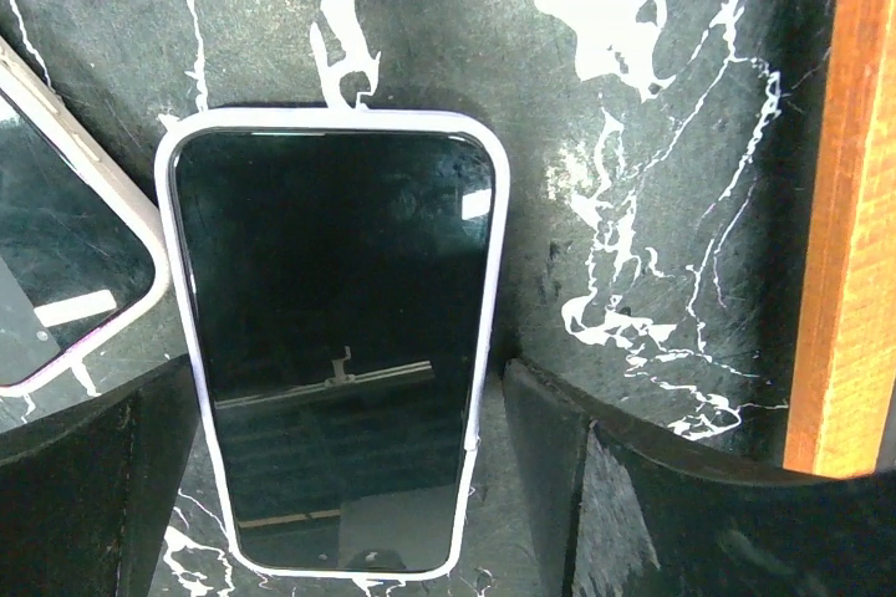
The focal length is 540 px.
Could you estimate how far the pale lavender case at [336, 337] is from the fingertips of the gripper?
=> 1.8 centimeters
